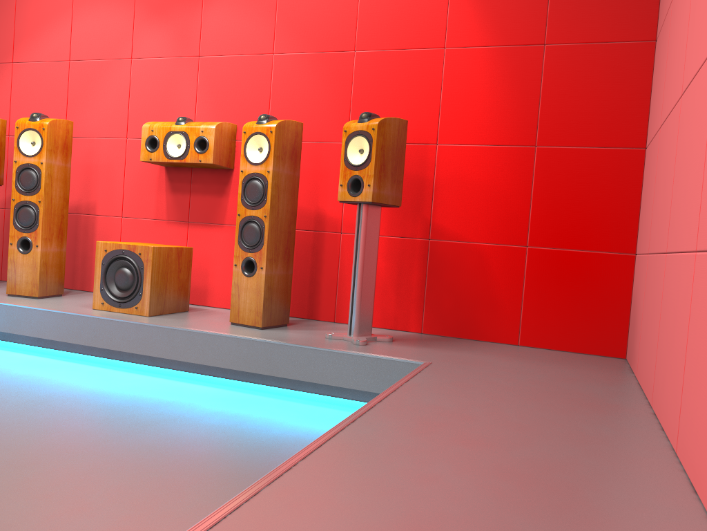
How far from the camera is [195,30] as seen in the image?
3.71m

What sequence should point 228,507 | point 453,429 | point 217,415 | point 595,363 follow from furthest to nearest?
point 595,363, point 217,415, point 453,429, point 228,507

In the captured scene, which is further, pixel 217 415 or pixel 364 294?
pixel 364 294

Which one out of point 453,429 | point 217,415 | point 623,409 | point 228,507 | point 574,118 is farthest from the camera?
point 574,118

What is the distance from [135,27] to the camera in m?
3.85

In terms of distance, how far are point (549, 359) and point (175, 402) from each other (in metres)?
1.63

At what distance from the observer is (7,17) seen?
4.21 metres

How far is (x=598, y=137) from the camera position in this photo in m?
2.95

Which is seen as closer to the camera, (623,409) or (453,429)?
(453,429)

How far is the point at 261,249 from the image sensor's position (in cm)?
297

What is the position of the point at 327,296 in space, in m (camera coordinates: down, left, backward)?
(0.17, 0.15, -3.43)

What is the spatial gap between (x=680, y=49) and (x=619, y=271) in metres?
1.16

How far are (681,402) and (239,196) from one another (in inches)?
85.2

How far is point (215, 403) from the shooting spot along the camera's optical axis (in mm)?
2537

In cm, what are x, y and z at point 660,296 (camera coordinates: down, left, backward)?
(10, -100, -200)

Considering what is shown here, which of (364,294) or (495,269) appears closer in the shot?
(364,294)

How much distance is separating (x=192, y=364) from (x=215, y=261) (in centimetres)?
81

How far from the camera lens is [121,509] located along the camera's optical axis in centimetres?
153

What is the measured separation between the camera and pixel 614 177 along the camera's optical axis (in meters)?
2.93

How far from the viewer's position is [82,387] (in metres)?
2.62

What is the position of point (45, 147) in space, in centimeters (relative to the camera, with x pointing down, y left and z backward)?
(-66, 172, -342)

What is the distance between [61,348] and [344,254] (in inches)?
63.8

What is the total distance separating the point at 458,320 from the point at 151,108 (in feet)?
7.52
